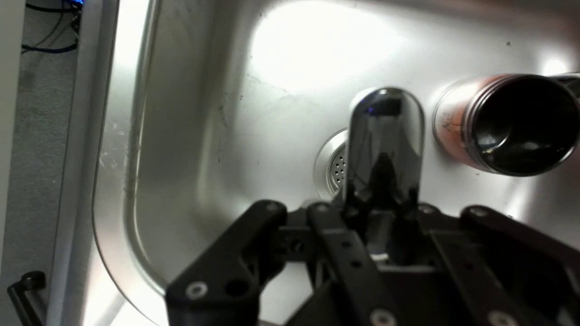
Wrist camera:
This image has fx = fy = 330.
deeper object, the shiny metal faucet seen at (385, 145) vs the spot at pixel (94, 191):
The spot at pixel (94, 191)
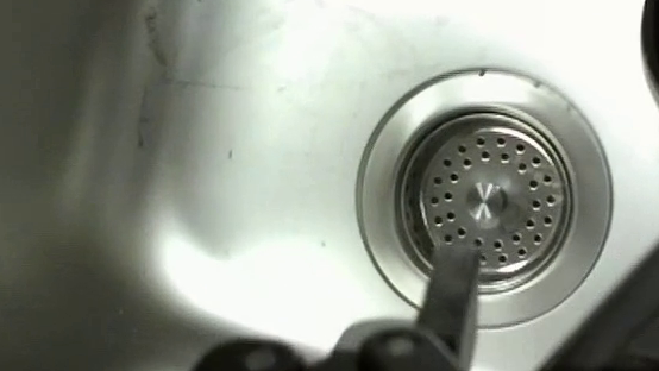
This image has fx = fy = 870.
deeper object, the spot at pixel (634, 325) vs the spot at pixel (66, 26):
The spot at pixel (66, 26)
